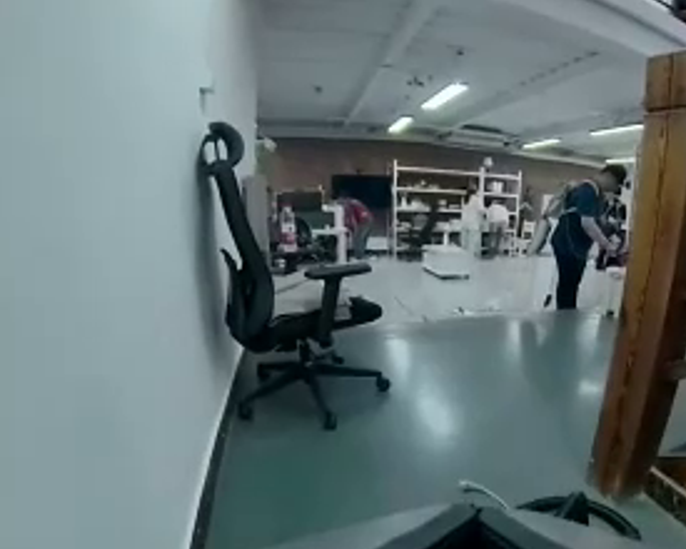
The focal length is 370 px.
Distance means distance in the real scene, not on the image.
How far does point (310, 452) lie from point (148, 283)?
0.811 meters

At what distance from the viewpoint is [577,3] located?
222.1cm

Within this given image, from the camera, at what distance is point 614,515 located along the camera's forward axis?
29.29 inches

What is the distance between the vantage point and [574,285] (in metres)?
2.842

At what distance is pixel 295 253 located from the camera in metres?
1.899

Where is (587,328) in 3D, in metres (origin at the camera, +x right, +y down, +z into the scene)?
(1.842, 0.380, 2.429)

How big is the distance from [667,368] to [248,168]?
2673 millimetres

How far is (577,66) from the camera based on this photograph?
3402mm

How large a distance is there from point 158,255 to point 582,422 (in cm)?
163.1

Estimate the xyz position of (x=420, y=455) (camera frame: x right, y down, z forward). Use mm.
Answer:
(249, 648, 1233)

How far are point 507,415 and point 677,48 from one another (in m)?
3.697

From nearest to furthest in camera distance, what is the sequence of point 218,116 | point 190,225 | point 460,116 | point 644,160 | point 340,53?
point 644,160
point 190,225
point 218,116
point 340,53
point 460,116

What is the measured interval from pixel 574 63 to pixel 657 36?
1129 millimetres

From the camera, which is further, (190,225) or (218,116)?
(218,116)

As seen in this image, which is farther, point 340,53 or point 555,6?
point 340,53

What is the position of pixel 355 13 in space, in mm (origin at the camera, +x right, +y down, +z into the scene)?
(-23, -2354, 3213)

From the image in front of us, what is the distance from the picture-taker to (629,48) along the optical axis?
7.802 feet

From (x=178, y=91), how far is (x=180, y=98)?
0.032 meters

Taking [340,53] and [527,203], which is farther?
[527,203]

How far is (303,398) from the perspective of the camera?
1734 mm

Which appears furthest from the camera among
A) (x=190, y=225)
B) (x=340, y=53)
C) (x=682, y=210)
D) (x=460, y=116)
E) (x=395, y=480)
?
(x=460, y=116)

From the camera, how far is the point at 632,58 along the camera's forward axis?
2.552m

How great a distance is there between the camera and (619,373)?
821 millimetres
